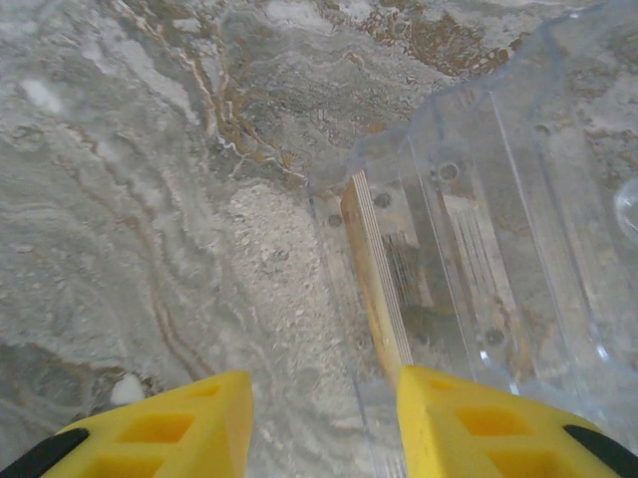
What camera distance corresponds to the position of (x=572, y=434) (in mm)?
60

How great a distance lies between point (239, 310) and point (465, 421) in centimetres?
14.5

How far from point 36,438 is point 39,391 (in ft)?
0.082

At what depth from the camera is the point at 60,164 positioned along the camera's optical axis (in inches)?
8.76

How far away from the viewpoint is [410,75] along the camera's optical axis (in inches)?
7.66

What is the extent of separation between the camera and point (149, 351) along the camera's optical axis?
0.206 meters

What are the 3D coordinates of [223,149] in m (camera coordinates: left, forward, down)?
(0.051, 0.207, -0.048)

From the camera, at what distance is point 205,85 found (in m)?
0.212

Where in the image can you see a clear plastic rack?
(498, 229)

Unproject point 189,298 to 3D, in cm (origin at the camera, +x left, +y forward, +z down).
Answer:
(6.9, 20.4, 3.1)

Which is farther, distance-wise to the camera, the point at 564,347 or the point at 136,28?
the point at 136,28

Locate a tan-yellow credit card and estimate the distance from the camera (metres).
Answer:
(375, 279), 0.185 metres

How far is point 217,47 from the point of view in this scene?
8.35 inches

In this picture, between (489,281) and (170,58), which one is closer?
(489,281)

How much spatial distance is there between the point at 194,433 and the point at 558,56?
216 mm

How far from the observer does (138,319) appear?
0.208 metres

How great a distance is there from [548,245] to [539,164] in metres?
0.038

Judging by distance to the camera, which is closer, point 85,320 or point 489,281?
point 489,281

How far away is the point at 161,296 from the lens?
20.7 cm
